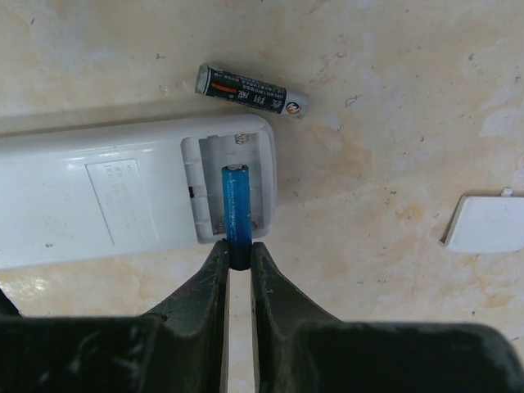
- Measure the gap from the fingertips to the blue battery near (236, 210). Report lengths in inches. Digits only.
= 1
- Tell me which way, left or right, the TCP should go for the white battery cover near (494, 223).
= right
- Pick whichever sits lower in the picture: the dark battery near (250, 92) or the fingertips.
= the fingertips
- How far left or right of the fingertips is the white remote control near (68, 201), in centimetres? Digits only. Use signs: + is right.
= -6
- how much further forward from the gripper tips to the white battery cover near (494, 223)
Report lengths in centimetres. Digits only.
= 3
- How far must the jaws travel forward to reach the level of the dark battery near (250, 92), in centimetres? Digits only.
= 3
